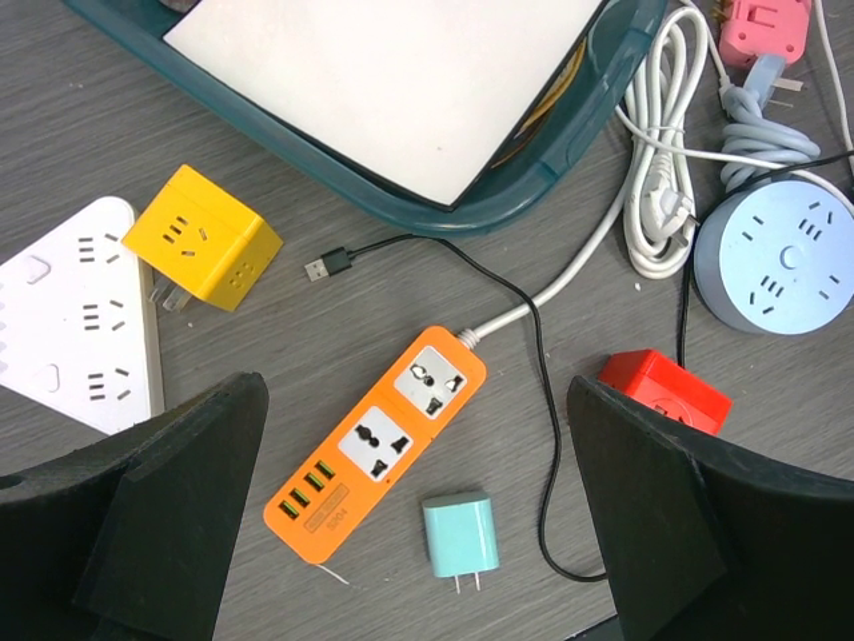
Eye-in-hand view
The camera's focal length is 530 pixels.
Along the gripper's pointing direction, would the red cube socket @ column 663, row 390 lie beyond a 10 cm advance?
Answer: No
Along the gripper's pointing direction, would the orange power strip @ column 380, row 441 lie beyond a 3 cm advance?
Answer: Yes
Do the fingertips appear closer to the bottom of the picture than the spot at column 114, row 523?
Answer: No
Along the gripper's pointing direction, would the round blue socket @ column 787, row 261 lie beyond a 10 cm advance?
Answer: Yes
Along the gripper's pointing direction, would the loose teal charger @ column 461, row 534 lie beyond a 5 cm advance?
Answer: No
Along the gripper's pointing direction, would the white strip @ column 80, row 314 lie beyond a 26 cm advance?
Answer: No
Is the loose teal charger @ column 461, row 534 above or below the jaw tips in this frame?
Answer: Below
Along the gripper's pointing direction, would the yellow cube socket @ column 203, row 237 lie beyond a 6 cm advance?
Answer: Yes
